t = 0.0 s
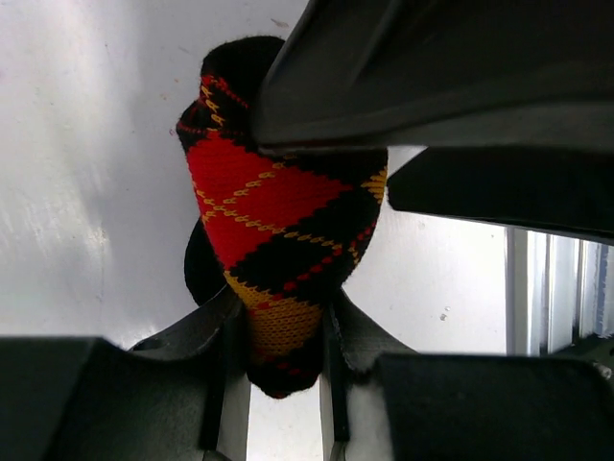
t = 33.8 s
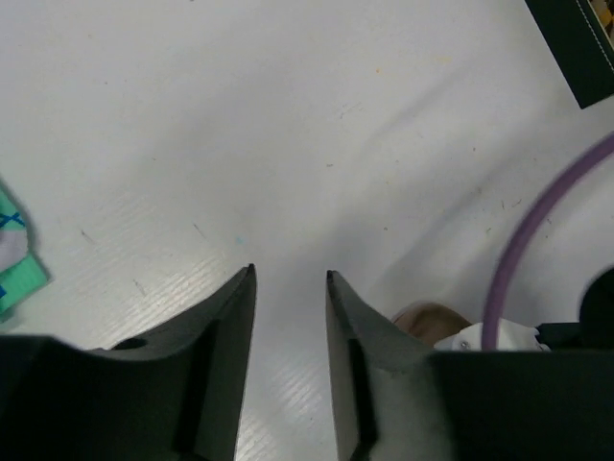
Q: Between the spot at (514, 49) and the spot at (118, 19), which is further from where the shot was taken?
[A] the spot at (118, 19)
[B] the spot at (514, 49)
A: B
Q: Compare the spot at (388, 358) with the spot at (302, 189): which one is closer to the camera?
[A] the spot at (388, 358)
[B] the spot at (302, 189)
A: A
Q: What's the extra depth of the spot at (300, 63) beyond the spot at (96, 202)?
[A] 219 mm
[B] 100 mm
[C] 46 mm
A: C
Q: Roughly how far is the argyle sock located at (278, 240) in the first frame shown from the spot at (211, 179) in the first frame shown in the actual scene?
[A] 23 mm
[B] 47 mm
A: A
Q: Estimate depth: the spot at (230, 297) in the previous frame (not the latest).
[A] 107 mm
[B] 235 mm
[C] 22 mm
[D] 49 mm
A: A
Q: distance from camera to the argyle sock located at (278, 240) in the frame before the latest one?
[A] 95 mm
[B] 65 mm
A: A
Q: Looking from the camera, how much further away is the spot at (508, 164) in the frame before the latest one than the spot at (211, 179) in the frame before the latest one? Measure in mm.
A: 20 mm
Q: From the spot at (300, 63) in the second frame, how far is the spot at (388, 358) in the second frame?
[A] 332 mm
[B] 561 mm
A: A
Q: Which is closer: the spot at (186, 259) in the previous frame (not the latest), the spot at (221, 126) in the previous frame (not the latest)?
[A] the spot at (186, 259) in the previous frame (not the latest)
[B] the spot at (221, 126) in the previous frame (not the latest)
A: B
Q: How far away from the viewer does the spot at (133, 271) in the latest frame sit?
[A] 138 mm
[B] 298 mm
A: B
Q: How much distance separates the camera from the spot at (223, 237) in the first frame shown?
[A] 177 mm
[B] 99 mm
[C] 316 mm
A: B
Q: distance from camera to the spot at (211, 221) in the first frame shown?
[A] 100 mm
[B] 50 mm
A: A
